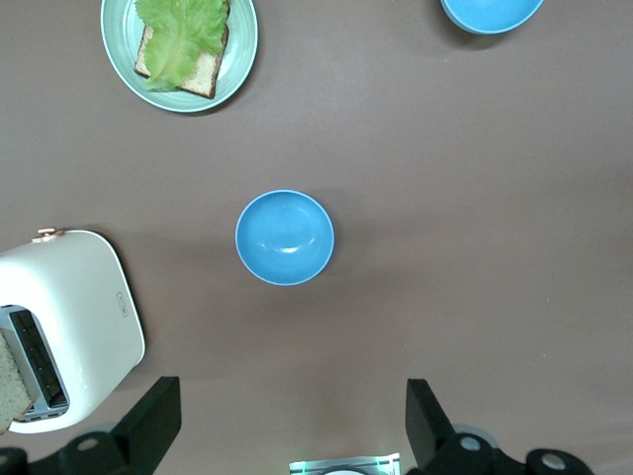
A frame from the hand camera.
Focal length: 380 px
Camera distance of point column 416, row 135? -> 54.1 cm
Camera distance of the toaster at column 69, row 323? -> 44.8 cm
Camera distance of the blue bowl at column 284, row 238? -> 56.5 cm
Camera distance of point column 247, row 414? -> 64.9 cm
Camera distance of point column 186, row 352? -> 62.1 cm
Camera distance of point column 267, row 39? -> 51.1 cm
